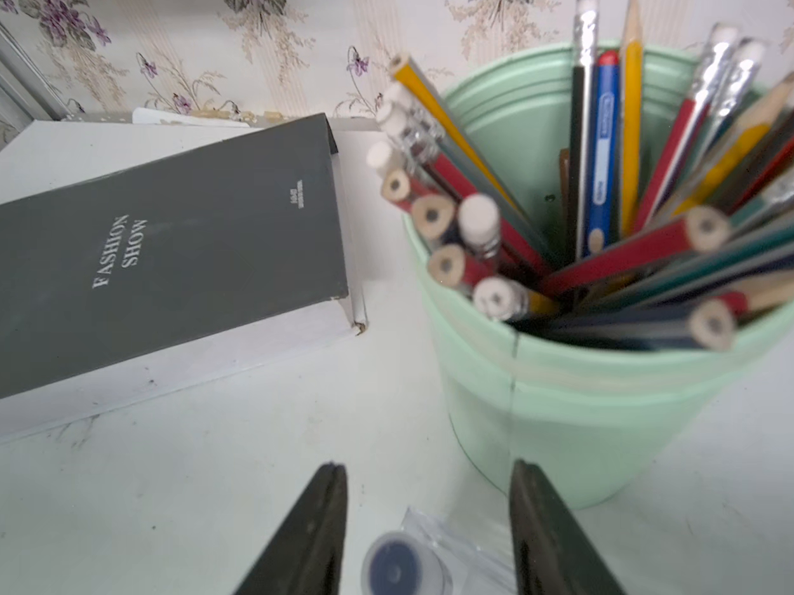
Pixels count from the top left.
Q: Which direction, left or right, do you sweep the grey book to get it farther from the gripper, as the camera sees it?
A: left
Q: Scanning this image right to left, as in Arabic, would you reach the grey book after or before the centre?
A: after
